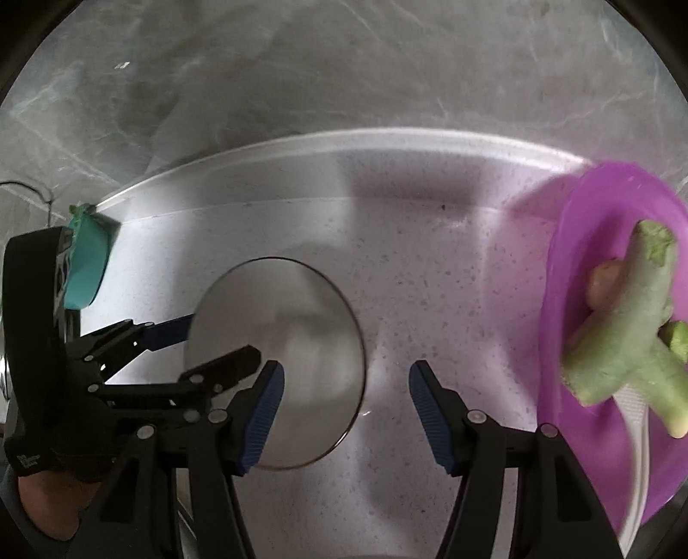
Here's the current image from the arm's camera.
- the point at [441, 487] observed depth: 15 centimetres.
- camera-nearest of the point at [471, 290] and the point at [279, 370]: The point at [279, 370].
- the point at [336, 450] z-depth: 18 centimetres.
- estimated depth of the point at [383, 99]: 13 centimetres.
